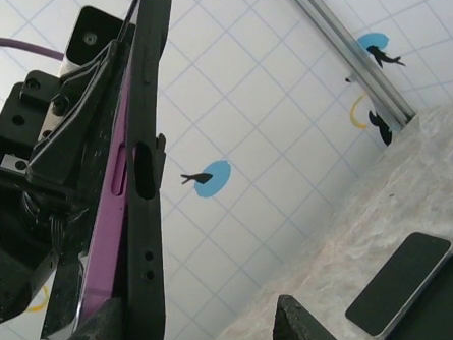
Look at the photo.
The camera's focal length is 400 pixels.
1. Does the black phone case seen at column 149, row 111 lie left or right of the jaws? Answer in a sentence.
Measured against the claw, the black phone case seen at column 149, row 111 lies left.
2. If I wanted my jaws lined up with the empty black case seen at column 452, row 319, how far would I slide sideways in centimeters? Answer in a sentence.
The side-to-side move that centers the gripper on the empty black case seen at column 452, row 319 is 25.7 cm to the right.
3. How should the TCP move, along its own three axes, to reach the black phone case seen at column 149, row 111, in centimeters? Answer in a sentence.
The hand-frame displacement from the fingertips to the black phone case seen at column 149, row 111 is 1.6 cm to the left, 3.4 cm up and 5.4 cm forward.
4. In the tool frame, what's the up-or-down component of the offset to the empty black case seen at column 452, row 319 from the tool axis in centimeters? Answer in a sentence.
According to the wrist camera, the empty black case seen at column 452, row 319 sits relative to the claw's center line at 23.3 cm down.
